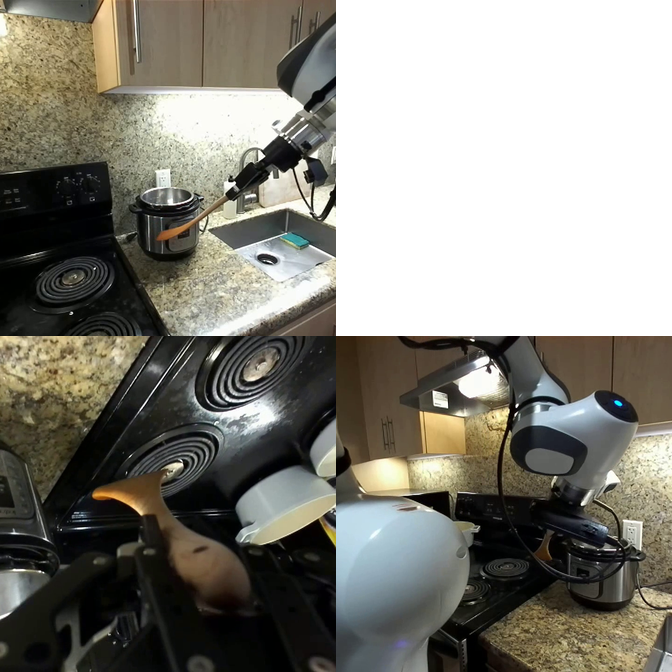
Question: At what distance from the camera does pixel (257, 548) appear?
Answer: 139 mm

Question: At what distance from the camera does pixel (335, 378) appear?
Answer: 648 mm

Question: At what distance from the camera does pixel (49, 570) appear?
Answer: 438 mm

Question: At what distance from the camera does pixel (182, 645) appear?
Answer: 76 mm

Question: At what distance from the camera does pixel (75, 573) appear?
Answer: 110 mm

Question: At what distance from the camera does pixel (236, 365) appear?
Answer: 476 mm

